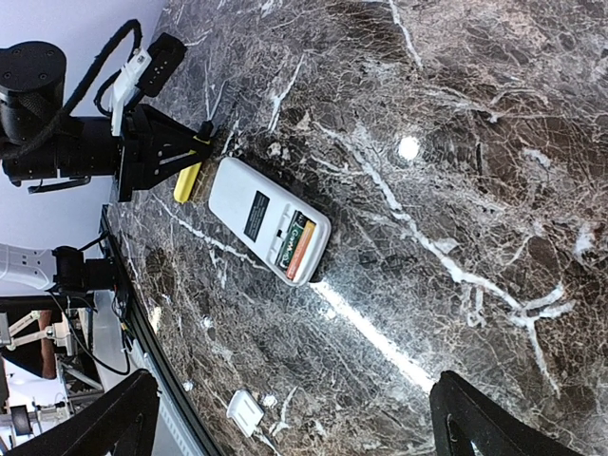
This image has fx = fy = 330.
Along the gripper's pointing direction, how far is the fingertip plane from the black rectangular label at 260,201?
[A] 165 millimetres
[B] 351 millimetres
A
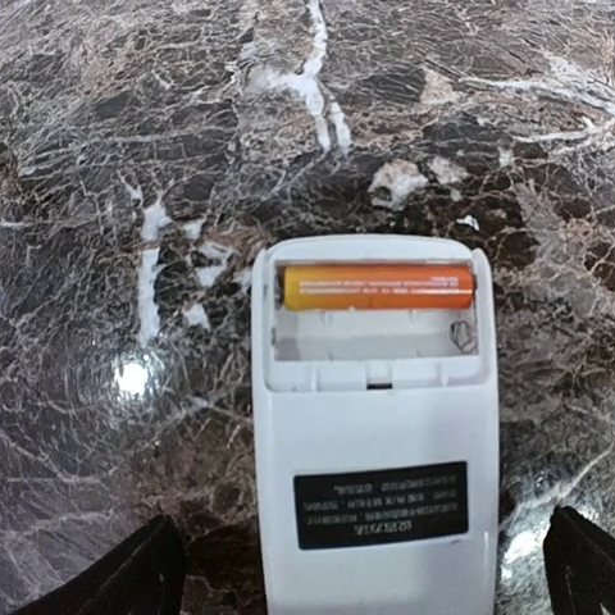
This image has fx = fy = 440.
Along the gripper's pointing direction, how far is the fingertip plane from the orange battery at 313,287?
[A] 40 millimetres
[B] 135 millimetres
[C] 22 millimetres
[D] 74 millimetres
C
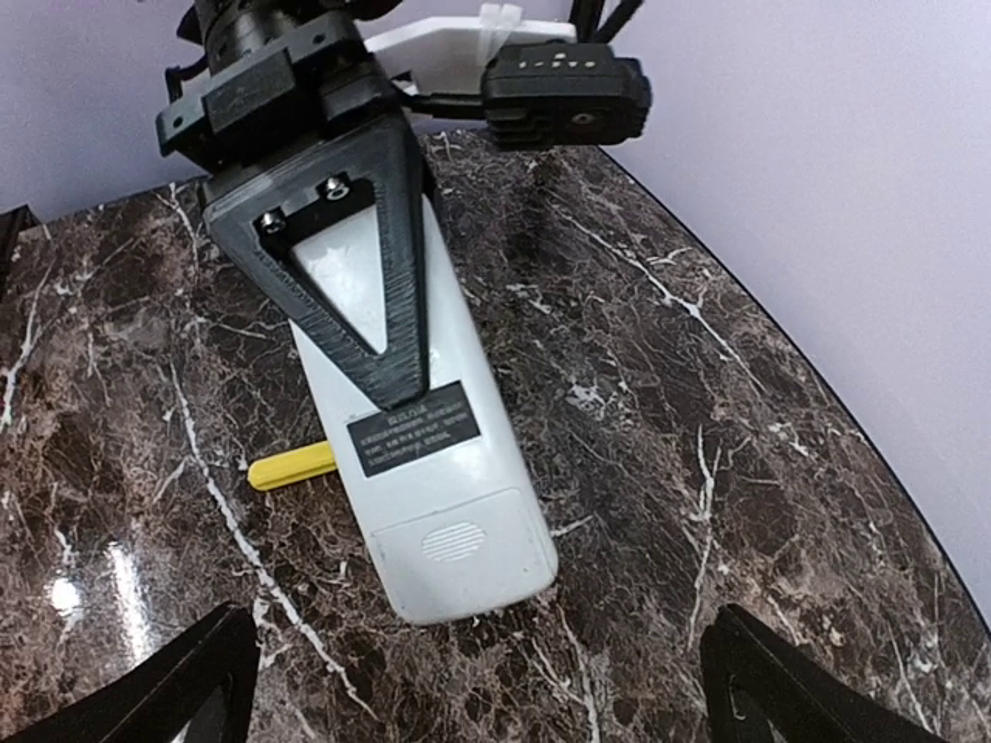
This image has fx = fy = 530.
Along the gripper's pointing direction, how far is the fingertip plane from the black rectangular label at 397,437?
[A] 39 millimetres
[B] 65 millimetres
B
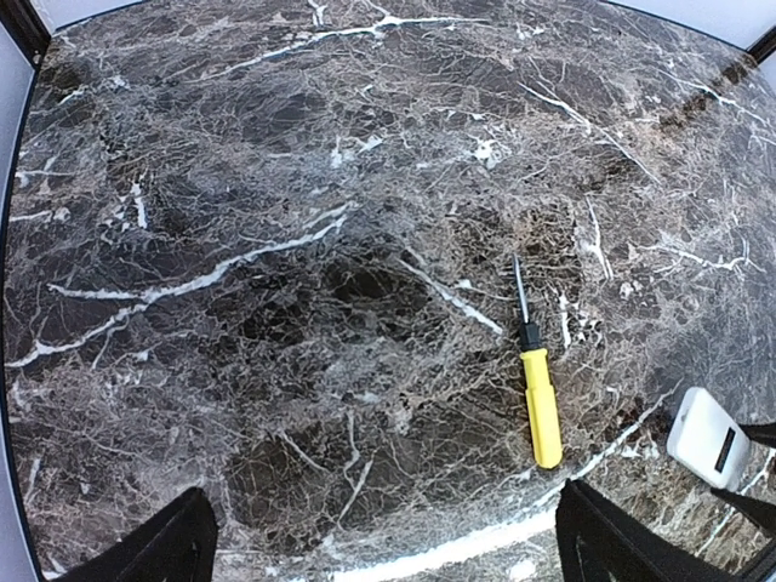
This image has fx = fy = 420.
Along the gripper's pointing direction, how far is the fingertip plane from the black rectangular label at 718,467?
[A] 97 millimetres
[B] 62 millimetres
A
